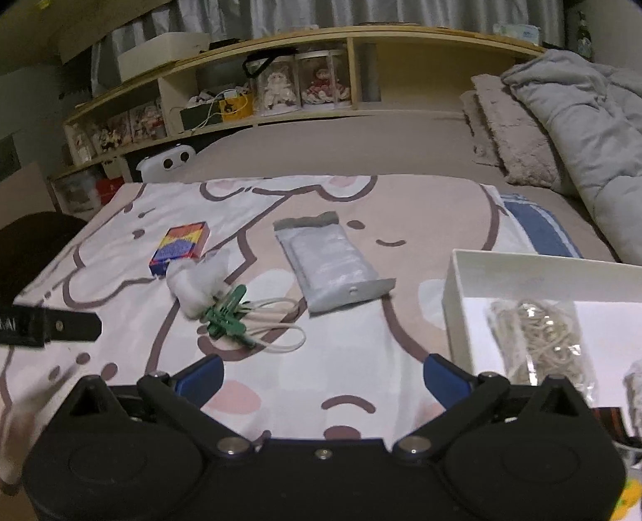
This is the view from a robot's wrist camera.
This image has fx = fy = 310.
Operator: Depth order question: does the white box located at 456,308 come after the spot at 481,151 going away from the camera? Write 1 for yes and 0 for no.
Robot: 0
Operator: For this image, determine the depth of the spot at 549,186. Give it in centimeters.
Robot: 49.7 cm
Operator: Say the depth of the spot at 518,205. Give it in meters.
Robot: 0.391 m
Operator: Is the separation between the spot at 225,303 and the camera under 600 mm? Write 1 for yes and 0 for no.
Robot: 1
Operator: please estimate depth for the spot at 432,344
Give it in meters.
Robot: 0.228 m
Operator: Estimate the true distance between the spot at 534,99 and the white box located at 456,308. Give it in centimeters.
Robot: 56.9 cm
